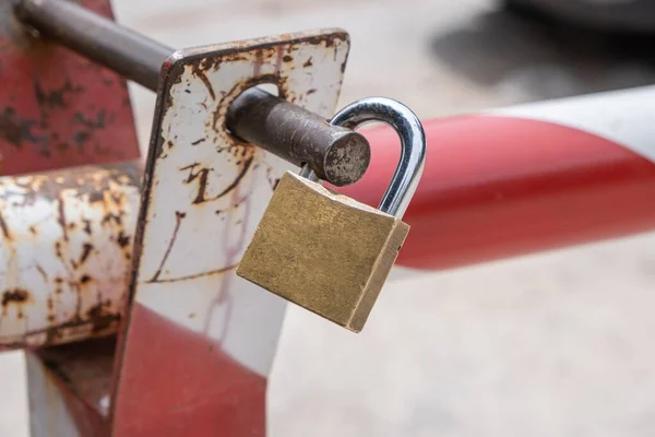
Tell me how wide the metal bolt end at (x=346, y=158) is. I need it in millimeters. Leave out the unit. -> 18
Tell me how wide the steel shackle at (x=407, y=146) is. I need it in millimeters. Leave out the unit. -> 35
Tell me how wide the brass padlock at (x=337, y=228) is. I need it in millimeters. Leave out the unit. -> 43
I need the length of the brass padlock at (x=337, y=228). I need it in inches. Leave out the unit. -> 2.7
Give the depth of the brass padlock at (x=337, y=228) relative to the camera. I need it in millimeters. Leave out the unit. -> 447
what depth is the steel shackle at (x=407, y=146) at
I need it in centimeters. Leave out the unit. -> 46.8
